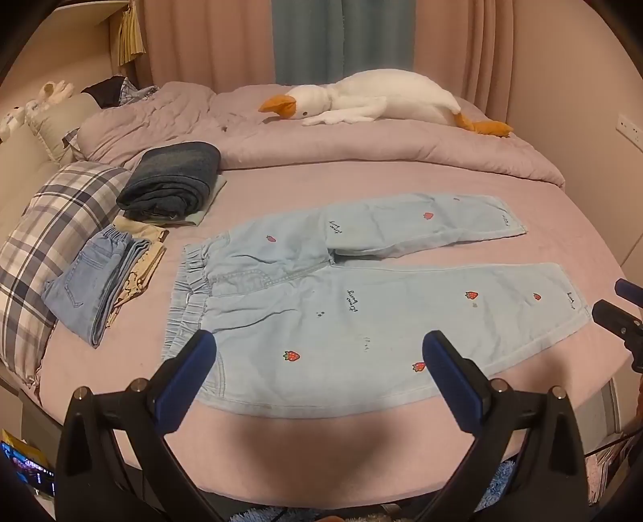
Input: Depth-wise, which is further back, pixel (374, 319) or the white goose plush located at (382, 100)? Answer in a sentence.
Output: Of pixel (374, 319) and the white goose plush located at (382, 100), the one sitting further away is the white goose plush located at (382, 100).
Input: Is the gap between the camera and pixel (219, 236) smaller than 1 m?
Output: Yes
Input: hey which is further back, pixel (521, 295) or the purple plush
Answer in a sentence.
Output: I'd need a view that shows the purple plush, and this one doesn't.
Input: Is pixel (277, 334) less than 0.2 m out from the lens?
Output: No
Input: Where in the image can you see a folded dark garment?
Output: (173, 181)
